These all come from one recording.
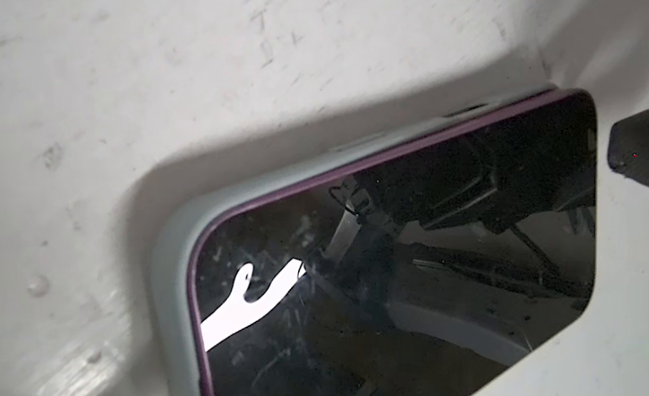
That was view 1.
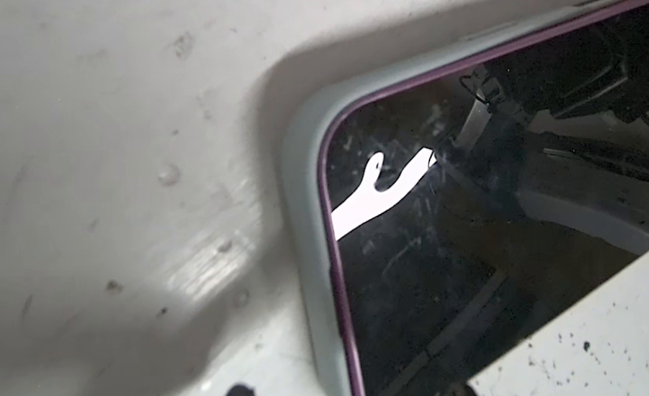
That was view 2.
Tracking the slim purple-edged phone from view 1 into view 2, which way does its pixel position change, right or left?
right

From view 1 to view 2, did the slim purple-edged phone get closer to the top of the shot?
yes

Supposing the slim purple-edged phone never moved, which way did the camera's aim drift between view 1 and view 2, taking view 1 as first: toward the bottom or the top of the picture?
the bottom

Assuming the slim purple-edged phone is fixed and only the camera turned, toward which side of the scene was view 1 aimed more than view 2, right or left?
right

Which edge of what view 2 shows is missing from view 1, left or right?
left

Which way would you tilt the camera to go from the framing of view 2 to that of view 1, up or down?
up

